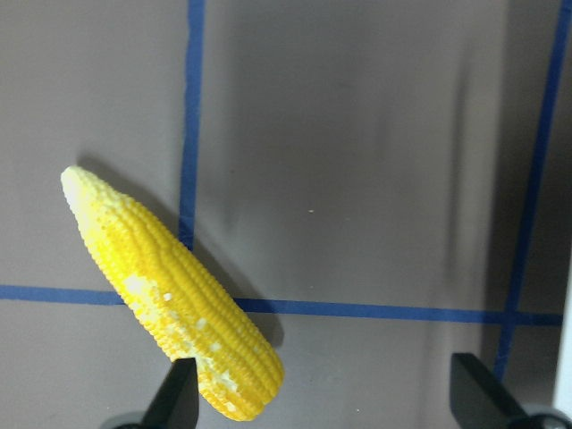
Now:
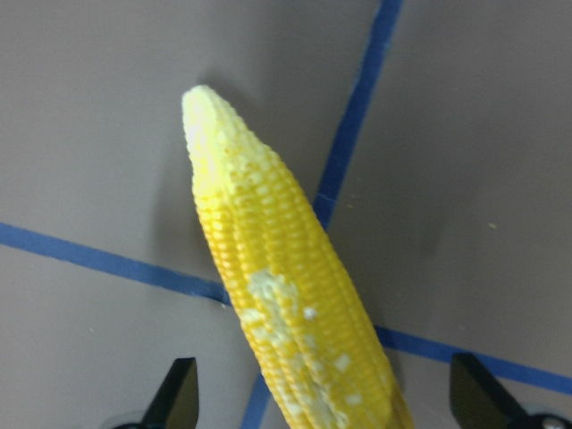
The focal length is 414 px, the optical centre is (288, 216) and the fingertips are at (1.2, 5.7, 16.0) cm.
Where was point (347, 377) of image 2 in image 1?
[206, 333]
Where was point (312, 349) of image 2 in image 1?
[176, 319]
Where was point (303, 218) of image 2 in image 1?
[155, 236]
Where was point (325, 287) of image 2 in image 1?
[178, 278]
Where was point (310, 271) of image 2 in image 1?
[165, 269]
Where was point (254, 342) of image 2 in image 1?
[143, 325]
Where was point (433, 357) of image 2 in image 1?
[297, 312]
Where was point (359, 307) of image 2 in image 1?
[214, 287]
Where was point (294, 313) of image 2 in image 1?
[158, 298]
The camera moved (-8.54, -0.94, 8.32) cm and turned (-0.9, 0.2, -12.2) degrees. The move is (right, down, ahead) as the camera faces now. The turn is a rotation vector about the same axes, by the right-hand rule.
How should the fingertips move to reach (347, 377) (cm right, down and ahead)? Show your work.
Same point in image 1: (206, 333)
Lens distortion: small
Without the rotation = (206, 333) rotated by (0.9, -0.2, 12.2) degrees = (183, 306)
Parallax in x = 183 − 347 = -164 px
Pixels from centre = 183 − 288 = -105 px
Depth = (focal length × move right − pixels from centre × move ahead) / parallax = (414 × (-8.54) − (-105) × 8.32) / (-164) = (-3535.56 − (-873.6)) / (-164) = -2661.96 / (-164) = 16.2 cm
Right of the camera = (x − centre x) × depth / focal length = (347 − 288) × 16.2 / 414 = 2.3 cm
Down from the camera = (y − centre y) × depth / focal length = (377 − 216) × 16.2 / 414 = 6.3 cm
From the fingertips = (right, down, depth) − fingertips = (2.3, 6.3, 16.2) − (1.2, 5.7, 16.0) = (1.1, 0.6, 0.2) cm
Between the fingers? yes
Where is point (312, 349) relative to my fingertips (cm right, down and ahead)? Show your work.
Same point in image 1: (176, 319)
Lens distortion: small
Without the rotation = (176, 319) rotated by (0.9, -0.2, 12.2) degrees = (156, 286)
Parallax in x = 156 − 312 = -156 px
Pixels from centre = 156 − 288 = -132 px
Depth = (focal length × move right − pixels from centre × move ahead) / parallax = (414 × (-8.54) − (-132) × 8.32) / (-156) = (-3535.56 − (-1098.24)) / (-156) = -2437.32 / (-156) = 15.6 cm
Right of the camera = (x − centre x) × depth / focal length = (312 − 288) × 15.6 / 414 = 0.9 cm
Down from the camera = (y − centre y) × depth / focal length = (349 − 216) × 15.6 / 414 = 5.0 cm
From the fingertips = (right, down, depth) − fingertips = (0.9, 5.0, 15.6) − (1.2, 5.7, 16.0) = (-0.3, -0.7, -0.4) cm
Between the fingers? yes
